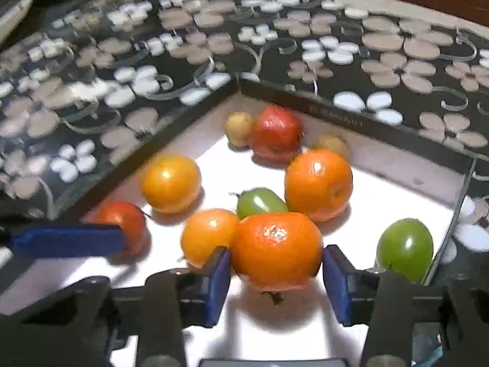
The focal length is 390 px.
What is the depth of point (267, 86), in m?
0.26
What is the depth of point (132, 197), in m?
0.22
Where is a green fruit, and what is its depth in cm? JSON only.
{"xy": [257, 201], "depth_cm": 20.1}
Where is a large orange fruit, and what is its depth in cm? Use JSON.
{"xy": [275, 250], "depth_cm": 13.3}
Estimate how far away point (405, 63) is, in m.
0.35
